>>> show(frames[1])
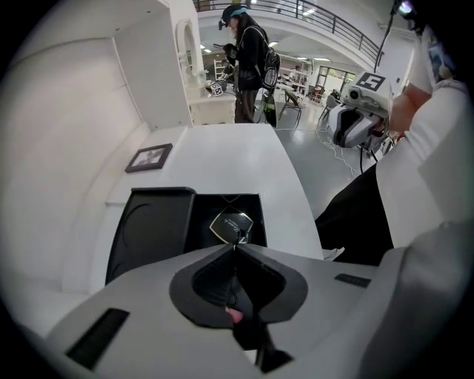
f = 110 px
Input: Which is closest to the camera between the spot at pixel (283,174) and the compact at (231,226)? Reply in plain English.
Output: In this photo, of the spot at pixel (283,174) and the compact at (231,226), the one closer to the camera is the compact at (231,226).
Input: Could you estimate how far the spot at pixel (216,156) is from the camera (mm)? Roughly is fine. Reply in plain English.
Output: The camera sees the spot at pixel (216,156) at a depth of 341 millimeters.
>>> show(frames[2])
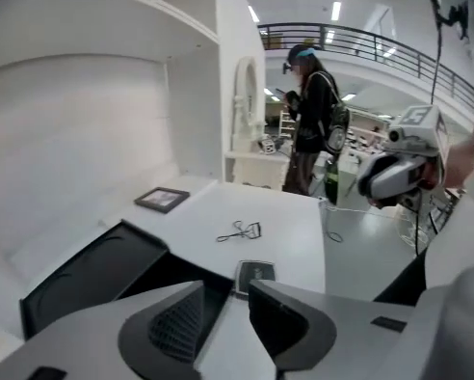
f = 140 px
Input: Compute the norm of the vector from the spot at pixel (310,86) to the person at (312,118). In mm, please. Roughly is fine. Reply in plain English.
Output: The 3D distance between the spot at pixel (310,86) and the person at (312,118) comes to 223 millimeters.
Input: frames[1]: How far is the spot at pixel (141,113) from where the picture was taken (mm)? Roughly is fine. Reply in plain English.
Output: The z-distance from the camera to the spot at pixel (141,113) is 364 millimeters.
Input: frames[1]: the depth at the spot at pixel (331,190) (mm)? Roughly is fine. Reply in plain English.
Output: The spot at pixel (331,190) appears at a camera distance of 1234 millimeters.
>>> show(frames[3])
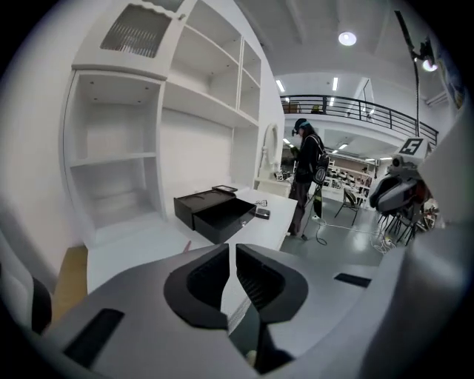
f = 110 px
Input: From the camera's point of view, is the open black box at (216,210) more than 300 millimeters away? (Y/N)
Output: Y
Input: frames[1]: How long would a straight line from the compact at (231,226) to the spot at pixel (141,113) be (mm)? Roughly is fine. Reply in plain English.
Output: The distance from the compact at (231,226) to the spot at pixel (141,113) is 619 millimeters.
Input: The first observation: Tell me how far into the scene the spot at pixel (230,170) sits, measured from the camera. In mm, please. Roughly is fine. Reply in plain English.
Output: The spot at pixel (230,170) has a depth from the camera of 305 millimeters.
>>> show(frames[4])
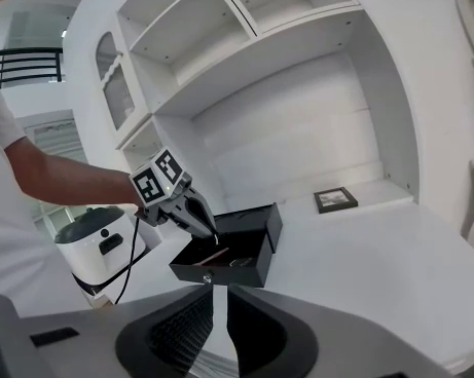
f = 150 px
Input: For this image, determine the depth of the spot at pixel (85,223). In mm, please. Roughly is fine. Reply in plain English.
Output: The camera is separated from the spot at pixel (85,223) by 643 millimeters.
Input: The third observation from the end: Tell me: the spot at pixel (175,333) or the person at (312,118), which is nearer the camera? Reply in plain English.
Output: Depth-wise, of the spot at pixel (175,333) and the person at (312,118), the nearer is the spot at pixel (175,333).
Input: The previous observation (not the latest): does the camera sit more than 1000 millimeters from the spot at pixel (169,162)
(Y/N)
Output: N
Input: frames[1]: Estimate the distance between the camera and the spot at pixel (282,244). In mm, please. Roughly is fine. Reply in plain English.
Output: The camera sees the spot at pixel (282,244) at a depth of 198 millimeters.
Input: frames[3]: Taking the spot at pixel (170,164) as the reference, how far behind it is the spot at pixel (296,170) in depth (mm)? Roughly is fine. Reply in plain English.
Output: The range offset of the spot at pixel (296,170) beyond the spot at pixel (170,164) is 755 millimeters.
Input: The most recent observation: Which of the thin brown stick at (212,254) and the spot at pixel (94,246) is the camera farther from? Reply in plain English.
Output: Of the thin brown stick at (212,254) and the spot at pixel (94,246), the camera is farther from the spot at pixel (94,246).
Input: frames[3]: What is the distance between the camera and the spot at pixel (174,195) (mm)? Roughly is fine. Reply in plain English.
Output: Seen from the camera, the spot at pixel (174,195) lies at a depth of 617 millimeters.
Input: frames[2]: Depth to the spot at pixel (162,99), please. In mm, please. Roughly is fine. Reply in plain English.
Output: The spot at pixel (162,99) is at a depth of 502 millimeters.
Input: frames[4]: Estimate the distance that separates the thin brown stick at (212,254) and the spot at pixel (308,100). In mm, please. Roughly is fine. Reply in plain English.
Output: Straight-line distance, the thin brown stick at (212,254) to the spot at pixel (308,100): 622 millimeters.
